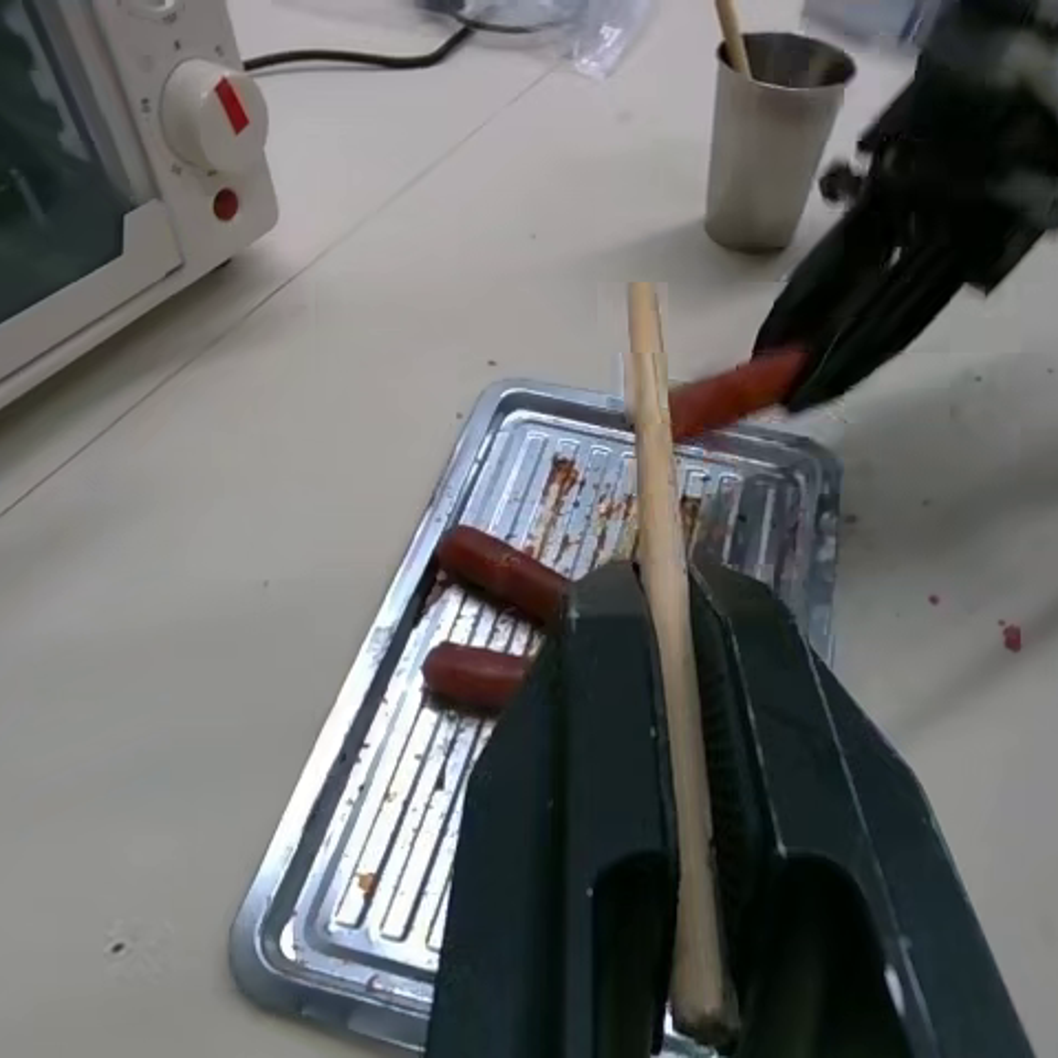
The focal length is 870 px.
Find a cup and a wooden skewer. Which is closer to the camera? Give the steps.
Cup: pixel (776, 115), depth ≈ 36.9 cm
Wooden skewer: pixel (702, 997), depth ≈ 6.3 cm
Comparison: 6.3 < 36.9
Closer to the camera: wooden skewer
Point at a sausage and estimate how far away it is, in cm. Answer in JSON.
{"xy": [472, 556], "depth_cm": 27.9}
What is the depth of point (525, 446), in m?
0.321
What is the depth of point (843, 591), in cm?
27.9
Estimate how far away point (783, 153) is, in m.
0.381
